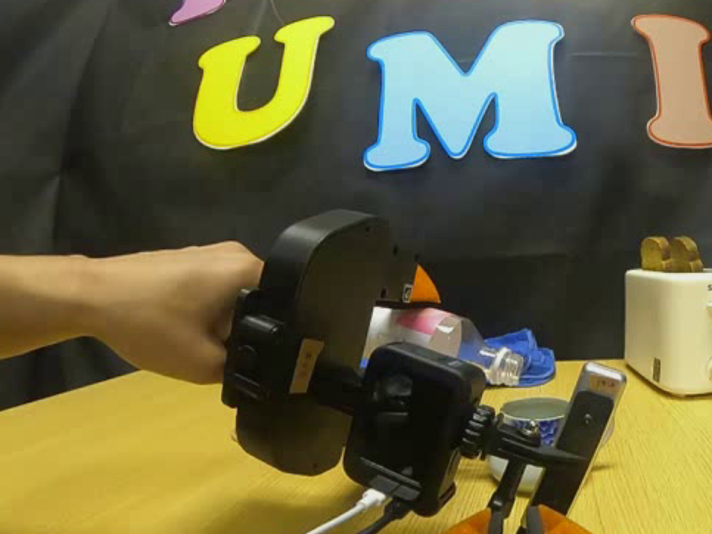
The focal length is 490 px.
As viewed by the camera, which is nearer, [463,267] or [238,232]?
[463,267]

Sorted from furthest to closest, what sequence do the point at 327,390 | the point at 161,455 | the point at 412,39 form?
the point at 412,39, the point at 161,455, the point at 327,390

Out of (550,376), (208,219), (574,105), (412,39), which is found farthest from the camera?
(208,219)

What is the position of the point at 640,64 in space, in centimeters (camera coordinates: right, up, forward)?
(45.0, 42.0, 63.5)

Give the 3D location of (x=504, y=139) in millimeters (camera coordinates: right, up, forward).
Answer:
(227, 238, 708)

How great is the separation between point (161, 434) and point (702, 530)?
538mm

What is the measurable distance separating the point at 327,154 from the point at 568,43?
0.472 meters

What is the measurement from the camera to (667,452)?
0.298 metres

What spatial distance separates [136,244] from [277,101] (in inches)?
16.77

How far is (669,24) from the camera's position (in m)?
0.612

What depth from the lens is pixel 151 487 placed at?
1.138 feet

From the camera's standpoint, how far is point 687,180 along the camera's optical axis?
2.004 feet

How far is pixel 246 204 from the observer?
84.9cm

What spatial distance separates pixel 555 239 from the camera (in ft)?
2.242

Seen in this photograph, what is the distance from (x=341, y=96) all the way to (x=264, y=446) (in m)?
0.750

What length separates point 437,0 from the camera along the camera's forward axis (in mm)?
773

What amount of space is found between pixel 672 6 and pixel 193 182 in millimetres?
987

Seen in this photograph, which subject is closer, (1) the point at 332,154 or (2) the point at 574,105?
(2) the point at 574,105

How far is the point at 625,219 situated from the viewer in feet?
2.129

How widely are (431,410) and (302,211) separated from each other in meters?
0.679

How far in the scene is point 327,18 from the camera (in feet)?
2.751

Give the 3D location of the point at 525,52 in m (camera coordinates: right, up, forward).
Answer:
(0.259, 0.432, 0.702)
